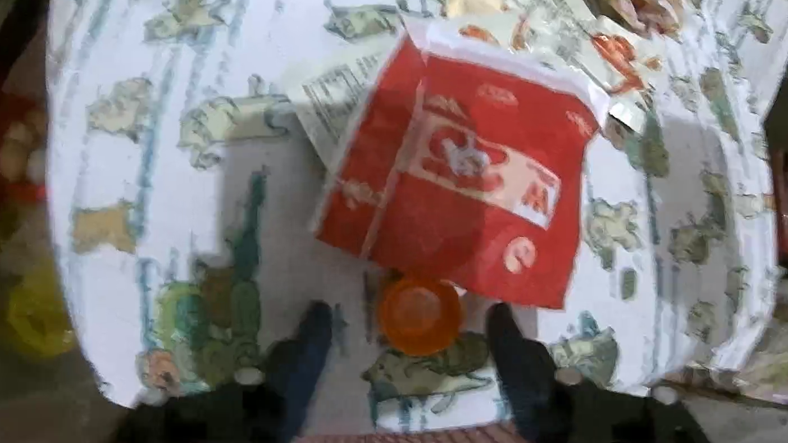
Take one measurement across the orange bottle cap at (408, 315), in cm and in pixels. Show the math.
Real size ≈ 3.1 cm
Endpoints: (376, 314), (463, 319)
Size in pixels = √((463 − 376)² + (319 − 314)²) = 87 px
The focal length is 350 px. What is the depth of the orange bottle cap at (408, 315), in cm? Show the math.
Distance = focal length × real size / size in pixels = 350 × 3.1 / 87 = 12.5 cm
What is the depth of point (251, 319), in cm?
12.0
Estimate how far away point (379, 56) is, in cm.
12.7
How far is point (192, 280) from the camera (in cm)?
11.7
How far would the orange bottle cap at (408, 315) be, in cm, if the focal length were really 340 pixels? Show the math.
Distance = focal length × real size / size in pixels = 340 × 3.1 / 87 = 12.1 cm
